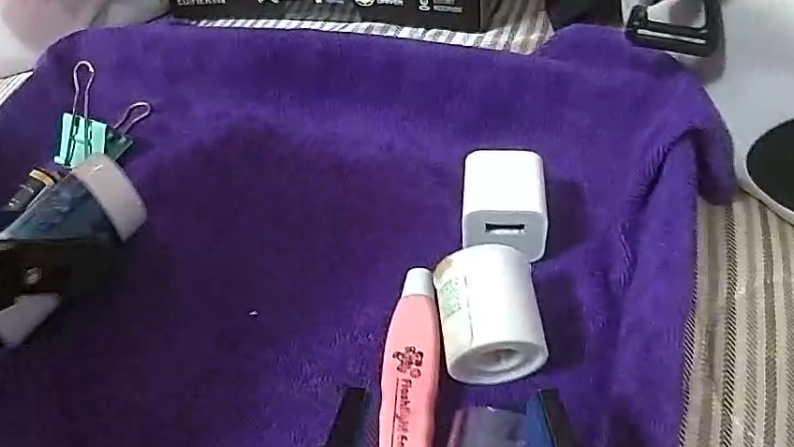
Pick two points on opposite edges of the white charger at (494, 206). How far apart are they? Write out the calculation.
Actual size: about 2.7 cm
Endpoints: (462, 206), (547, 206)
Size in pixels = 547 - 462 = 85 px
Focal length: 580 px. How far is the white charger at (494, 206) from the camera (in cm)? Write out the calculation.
Depth = focal length * actual size / size in pixels = 580 * 2.7 / 85 = 18.4 cm
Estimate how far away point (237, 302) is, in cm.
19.2
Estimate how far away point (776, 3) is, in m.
0.147
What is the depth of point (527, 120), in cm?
22.0
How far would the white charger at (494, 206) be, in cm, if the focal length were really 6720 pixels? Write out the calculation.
Depth = focal length * actual size / size in pixels = 6720 * 2.7 / 85 = 213.5 cm
